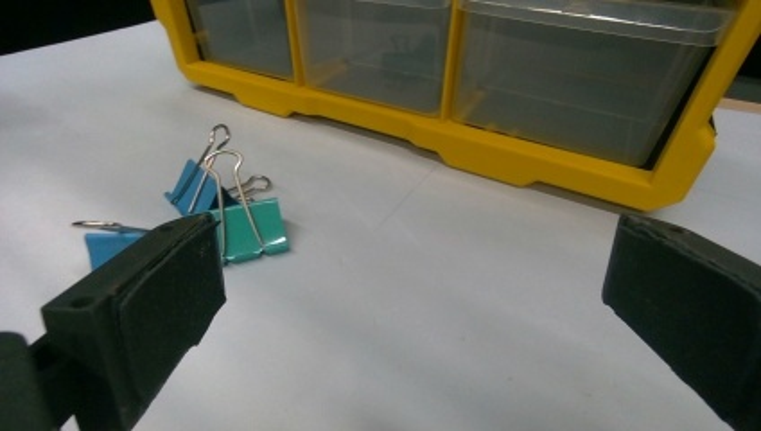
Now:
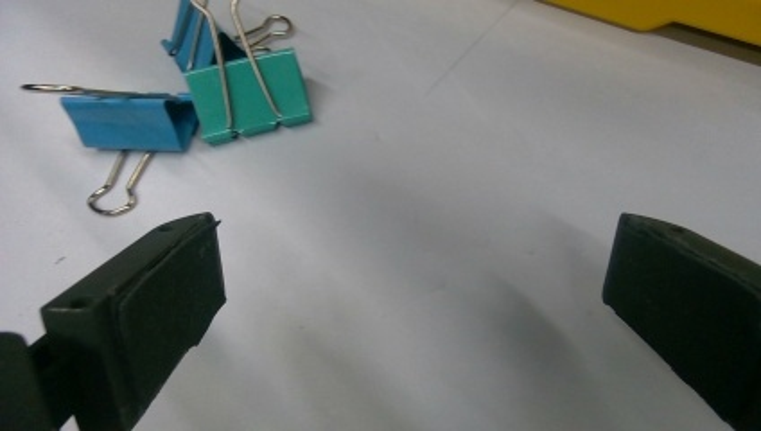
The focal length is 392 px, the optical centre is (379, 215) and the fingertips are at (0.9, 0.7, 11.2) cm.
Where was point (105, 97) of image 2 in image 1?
[126, 232]
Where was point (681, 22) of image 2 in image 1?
[543, 181]
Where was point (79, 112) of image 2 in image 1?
[99, 245]
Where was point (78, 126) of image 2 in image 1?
[92, 257]
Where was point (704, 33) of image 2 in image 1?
[558, 187]
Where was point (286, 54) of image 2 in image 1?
[270, 202]
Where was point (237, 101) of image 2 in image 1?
[231, 236]
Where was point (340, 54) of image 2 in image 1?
[309, 203]
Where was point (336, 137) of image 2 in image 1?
[308, 262]
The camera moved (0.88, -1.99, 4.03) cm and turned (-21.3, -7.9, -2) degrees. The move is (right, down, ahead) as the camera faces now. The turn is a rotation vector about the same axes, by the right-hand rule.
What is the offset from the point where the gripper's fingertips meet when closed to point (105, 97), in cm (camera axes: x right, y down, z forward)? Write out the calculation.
Same point in image 1: (126, 232)
Lens distortion: small
Corrected for the turn = (126, 232) rotated by (21.3, 7.9, 2) degrees = (187, 78)
Disparity in x = 187 − 105 = 82 px
Pixels from centre = 187 − 379 = -192 px
Depth = (focal length × move right − pixels from centre × move ahead) ÷ disparity = (392 × 0.88 − (-192) × 4.03) ÷ 82 = (344.96 − (-773.76)) ÷ 82 = 1118.72 ÷ 82 = 13.6 cm
Right of the camera = (x − centre x) × depth ÷ focal length = (105 − 379) × 13.6 ÷ 392 = -9.5 cm
Down from the camera = (y − centre y) × depth ÷ focal length = (97 − 215) × 13.6 ÷ 392 = -4.1 cm
Offset = (right, down, depth) − fingertips = (-9.5, -4.1, 13.6) − (0.9, 0.7, 11.2) = (-10.4, -4.8, 2.4) cm
Between the fingers? no
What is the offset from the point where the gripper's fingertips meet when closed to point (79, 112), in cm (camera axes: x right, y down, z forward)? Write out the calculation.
Same point in image 1: (99, 245)
Lens distortion: small
Corrected for the turn = (99, 245) rotated by (21.3, 7.9, 2) degrees = (166, 91)
Disparity in x = 166 − 79 = 87 px
Pixels from centre = 166 − 379 = -213 px
Depth = (focal length × move right − pixels from centre × move ahead) ÷ disparity = (392 × 0.88 − (-213) × 4.03) ÷ 87 = (344.96 − (-858.39)) ÷ 87 = 1203.35 ÷ 87 = 13.8 cm
Right of the camera ≈ -10.7 cm
Down from the camera ≈ -3.7 cm
Offset = (right, down, depth) − fingertips = (-10.7, -3.7, 13.8) − (0.9, 0.7, 11.2) = (-11.6, -4.4, 2.6) cm
Between the fingers? no
